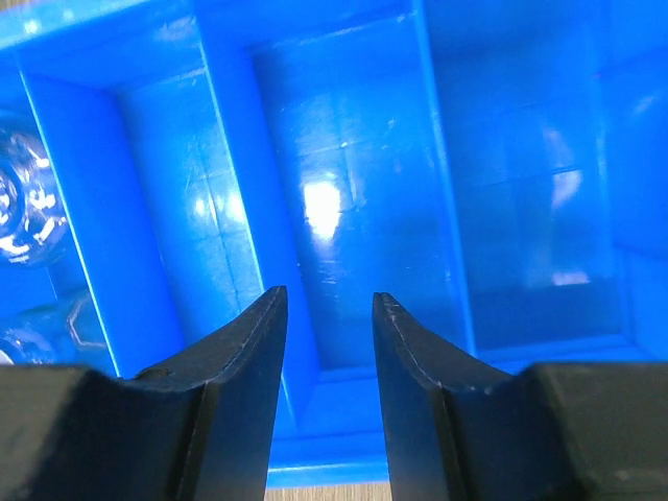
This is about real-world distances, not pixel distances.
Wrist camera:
how far apart point [539, 119] and point [85, 420]
0.216 metres
Depth ordering question: point [426, 112] in front of point [85, 420] relative to the camera?
no
camera to point [99, 153] distance pls
0.211 metres
Is the gap between the camera and point [564, 225] smaller than 0.5 metres?
yes
Which of point [139, 125] and point [539, 119] is at the greater distance from the camera?
point [139, 125]
Please compute the straight-line distance between point [328, 139] and point [139, 125].
0.108 metres
